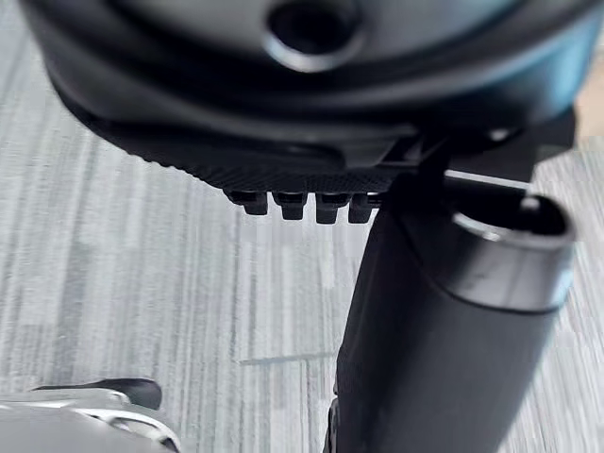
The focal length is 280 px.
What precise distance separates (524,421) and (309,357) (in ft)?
2.09

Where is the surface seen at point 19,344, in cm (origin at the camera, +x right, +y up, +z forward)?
(-45.9, -16.1, 42.8)

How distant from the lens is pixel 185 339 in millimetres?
516

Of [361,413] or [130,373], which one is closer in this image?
[361,413]

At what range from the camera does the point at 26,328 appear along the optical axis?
0.44 metres

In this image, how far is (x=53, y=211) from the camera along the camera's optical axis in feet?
1.57

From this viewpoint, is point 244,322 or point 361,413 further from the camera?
point 244,322

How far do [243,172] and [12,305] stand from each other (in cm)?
59.9

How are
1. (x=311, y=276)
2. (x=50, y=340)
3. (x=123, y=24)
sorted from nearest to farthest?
1. (x=123, y=24)
2. (x=50, y=340)
3. (x=311, y=276)

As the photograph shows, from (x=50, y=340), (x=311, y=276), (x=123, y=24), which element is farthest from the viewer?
(x=311, y=276)

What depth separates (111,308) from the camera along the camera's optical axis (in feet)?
1.59

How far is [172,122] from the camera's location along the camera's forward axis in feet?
0.15

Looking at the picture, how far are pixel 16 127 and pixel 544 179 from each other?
5.736 ft

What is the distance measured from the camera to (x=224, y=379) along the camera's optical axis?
52.9cm

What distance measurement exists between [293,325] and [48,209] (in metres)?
0.49

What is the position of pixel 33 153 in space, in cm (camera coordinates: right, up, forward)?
(-48.6, 15.3, 48.0)

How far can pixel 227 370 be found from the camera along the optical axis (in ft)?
1.75

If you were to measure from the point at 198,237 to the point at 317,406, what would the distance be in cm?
42.9

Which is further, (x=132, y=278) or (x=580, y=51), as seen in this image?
(x=132, y=278)

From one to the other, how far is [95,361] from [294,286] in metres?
0.37

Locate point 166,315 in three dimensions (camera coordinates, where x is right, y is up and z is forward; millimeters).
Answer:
(-268, -135, 512)

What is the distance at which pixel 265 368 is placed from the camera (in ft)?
1.85

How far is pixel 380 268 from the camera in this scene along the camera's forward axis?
0.176ft
